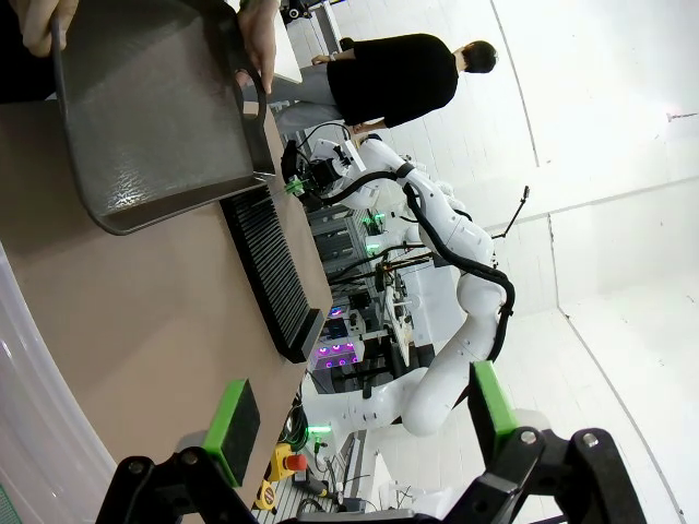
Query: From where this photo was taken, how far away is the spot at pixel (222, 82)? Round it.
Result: Maybe 0.49 m.
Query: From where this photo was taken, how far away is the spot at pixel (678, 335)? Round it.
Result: Maybe 2.99 m.
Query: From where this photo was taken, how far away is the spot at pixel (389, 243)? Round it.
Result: Maybe 2.68 m.
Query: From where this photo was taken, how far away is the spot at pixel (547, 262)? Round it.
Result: Maybe 4.11 m.
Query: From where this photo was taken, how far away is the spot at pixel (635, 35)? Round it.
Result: Maybe 2.97 m.
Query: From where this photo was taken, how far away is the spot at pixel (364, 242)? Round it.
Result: Maybe 2.51 m.
